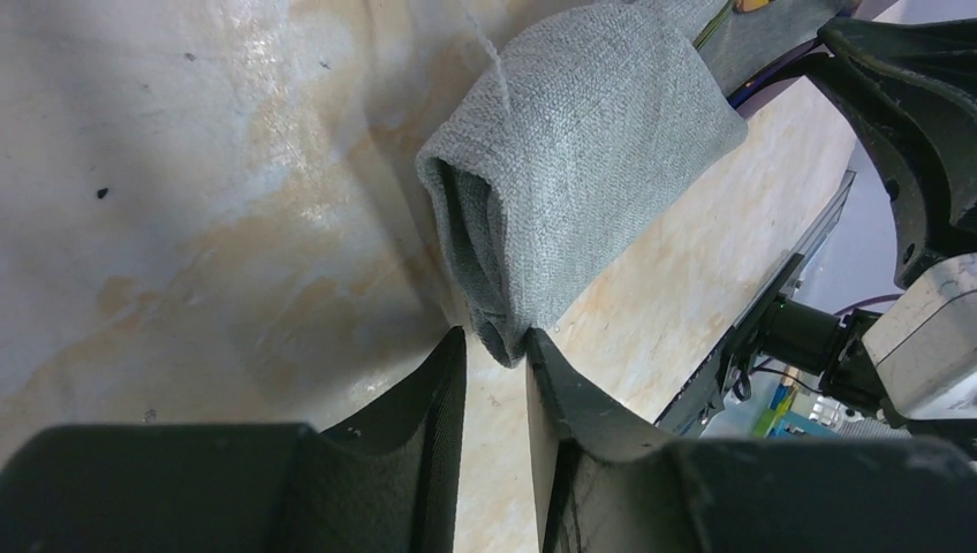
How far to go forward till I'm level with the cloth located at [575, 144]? 10 millimeters
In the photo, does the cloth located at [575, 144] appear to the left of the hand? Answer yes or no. no
